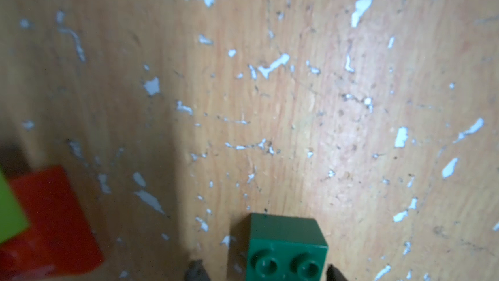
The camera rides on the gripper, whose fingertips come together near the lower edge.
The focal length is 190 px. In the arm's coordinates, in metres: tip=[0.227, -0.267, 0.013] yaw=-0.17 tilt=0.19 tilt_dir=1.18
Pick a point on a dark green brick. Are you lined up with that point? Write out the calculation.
Dark green brick: at (288, 246)
Spot straight below the gripper: (263, 277)
Gap right in the picture ≈ 0.009 m
Gap up in the picture ≈ 0.027 m
Picture right, in the arm's axes = (cos(yaw), sin(yaw)) = (cos(-0.17), sin(-0.17)) = (0.986, -0.169)
Picture up, in the arm's axes = (-sin(yaw), cos(yaw)) = (0.169, 0.986)
Move = gap right × picture right + gap up × picture up = 0.009 × (0.986, -0.169) + 0.027 × (0.169, 0.986) = (0.013, 0.025) m
Goal = tip + move = (0.227, -0.267) + (0.013, 0.025) = (0.240, -0.242) m
Length of the move = √(0.013² + 0.025²) = 0.028 m
Lined up (within 0.02 m)? 0.028 ≥ 0.02, so no
